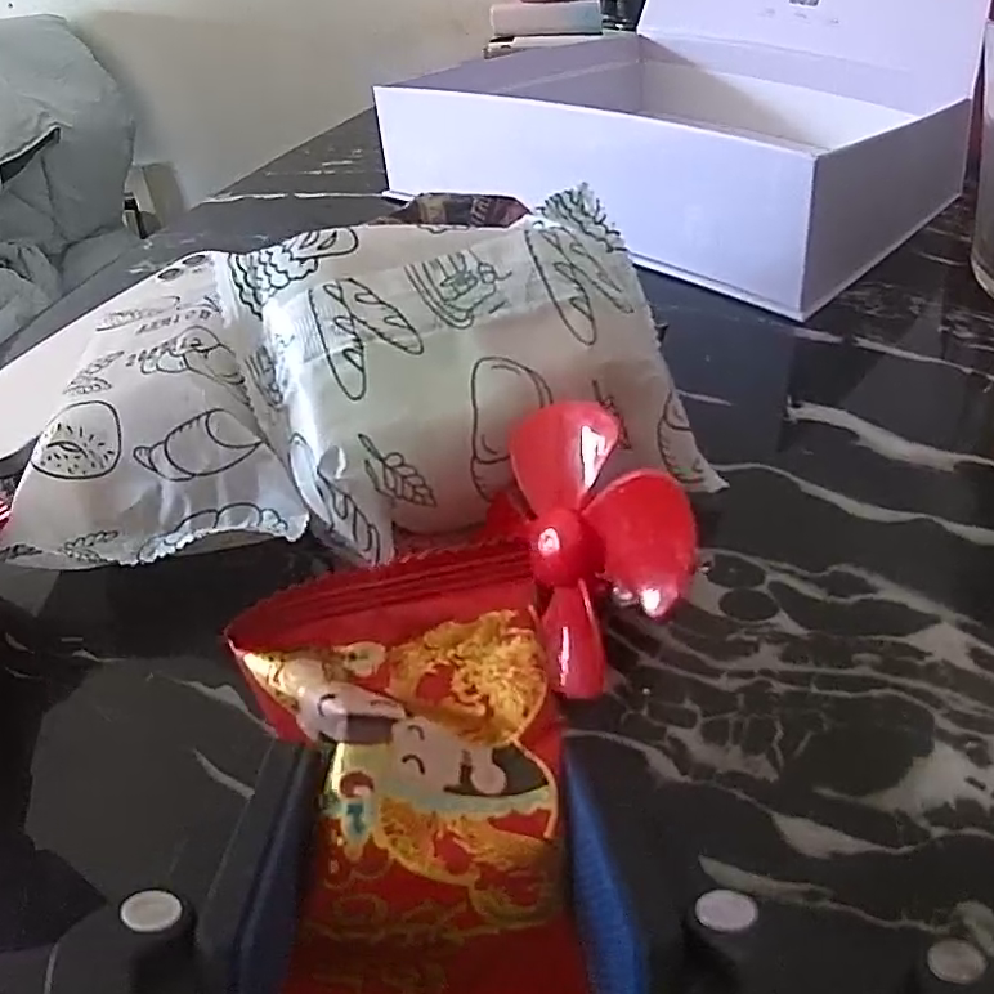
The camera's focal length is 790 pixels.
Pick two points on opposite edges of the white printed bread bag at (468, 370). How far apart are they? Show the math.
Physical size ~ 9.0 cm
Endpoints: (255, 415), (656, 331)
Apparent size = sqrt((656 - 255)**2 + (415 - 331)**2) = 410 px
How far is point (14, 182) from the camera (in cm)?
72.1
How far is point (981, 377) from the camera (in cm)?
20.8
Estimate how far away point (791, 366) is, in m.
0.22
